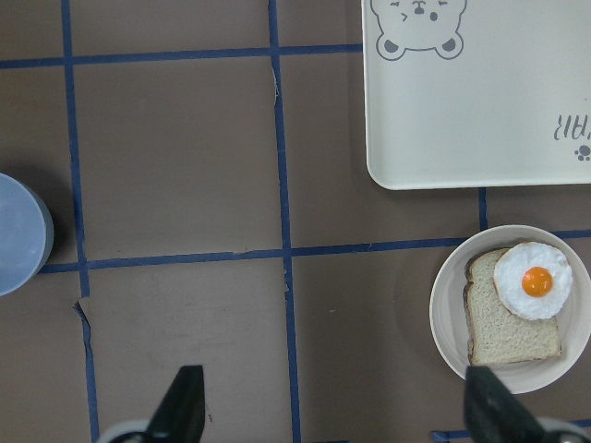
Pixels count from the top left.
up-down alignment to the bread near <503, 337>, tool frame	Down 116 millimetres
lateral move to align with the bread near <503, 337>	Right 228 millimetres
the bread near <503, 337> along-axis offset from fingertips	337 millimetres
